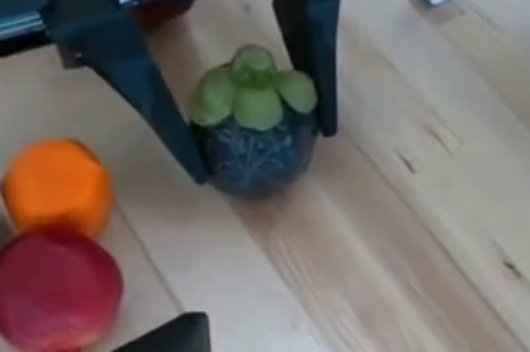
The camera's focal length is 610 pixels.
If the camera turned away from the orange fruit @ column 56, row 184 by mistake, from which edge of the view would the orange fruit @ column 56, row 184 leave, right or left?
left
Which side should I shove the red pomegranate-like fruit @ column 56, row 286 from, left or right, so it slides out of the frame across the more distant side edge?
left
